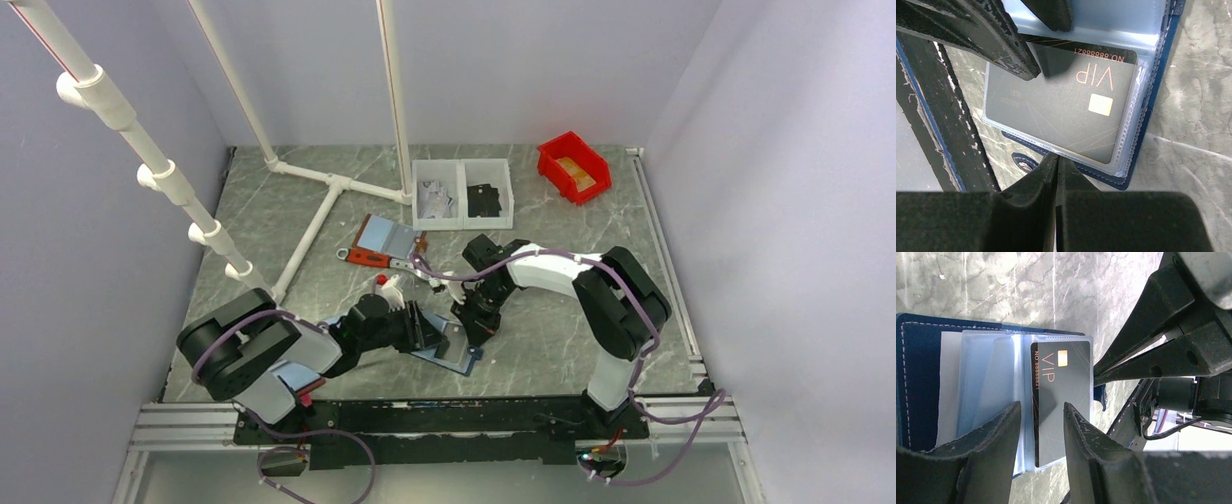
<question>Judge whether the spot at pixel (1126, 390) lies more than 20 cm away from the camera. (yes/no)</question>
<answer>yes</answer>
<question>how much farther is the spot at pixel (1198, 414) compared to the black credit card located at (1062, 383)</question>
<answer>approx. 21.5 cm</answer>
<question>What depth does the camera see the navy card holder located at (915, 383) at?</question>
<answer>approx. 9.9 cm</answer>
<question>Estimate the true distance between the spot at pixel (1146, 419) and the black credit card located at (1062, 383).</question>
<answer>approx. 28.1 cm</answer>
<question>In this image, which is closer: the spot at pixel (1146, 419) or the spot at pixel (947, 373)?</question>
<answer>the spot at pixel (947, 373)</answer>
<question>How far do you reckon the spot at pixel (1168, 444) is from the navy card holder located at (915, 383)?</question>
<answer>approx. 68.9 cm</answer>
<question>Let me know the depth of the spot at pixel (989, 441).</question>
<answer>approx. 8.1 cm</answer>
